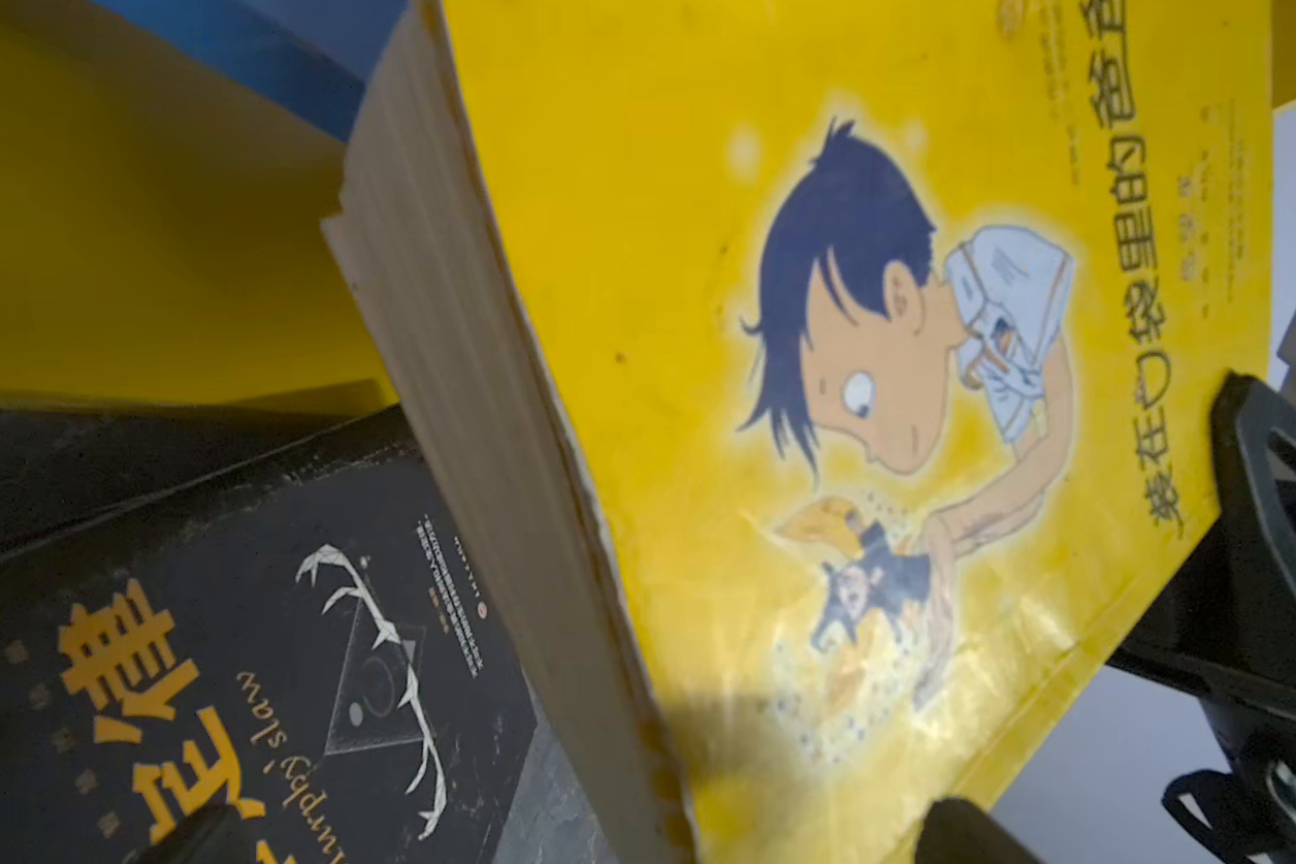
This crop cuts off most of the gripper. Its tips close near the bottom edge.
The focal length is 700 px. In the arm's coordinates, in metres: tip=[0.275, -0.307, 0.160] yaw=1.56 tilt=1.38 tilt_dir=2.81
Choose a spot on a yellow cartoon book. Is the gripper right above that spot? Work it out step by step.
Yellow cartoon book: at (801, 231)
Going straight down, the gripper lands at: (560, 851)
Offset right in the image ≈ -0.029 m (measured parallel to the ground, though from here the point appears right of the landing spot)
Offset up in the image ≈ 0.057 m
Image right, in the arm's axes = (cos(yaw), sin(yaw)) = (cos(1.56), sin(1.56)) = (0.011, 1.000)
Image up, in the arm's axes = (-sin(yaw), cos(yaw)) = (-1.000, 0.011)
Move = offset right * image right + offset up * image up = -0.029 * (0.011, 1.000) + 0.057 * (-1.000, 0.011) = (-0.057, -0.028) m
Goal = tip + move = (0.275, -0.307) + (-0.057, -0.028) = (0.218, -0.335) m
Distance to move = sqrt((-0.057)^2 + (-0.028)^2) = 0.064 m
Lined up (within 0.02 m)? 0.064 >= 0.02, so no
